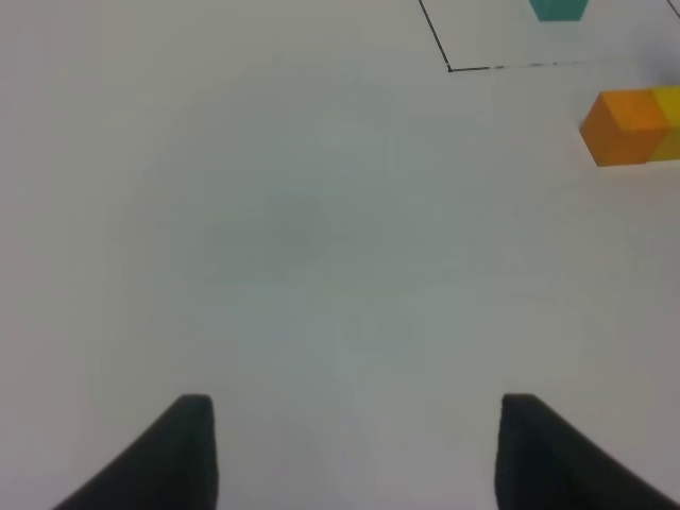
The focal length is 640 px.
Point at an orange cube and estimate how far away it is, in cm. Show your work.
Location: (627, 126)
Edges: (581, 128), (670, 128)
Apparent size = 670 - 581 = 89 px
Physical size: about 6.3 cm
Depth = focal length * physical size / apparent size = 640 * 6.3 / 89 = 45.3 cm
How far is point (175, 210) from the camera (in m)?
0.43
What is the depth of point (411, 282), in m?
0.41
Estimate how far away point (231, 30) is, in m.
0.55
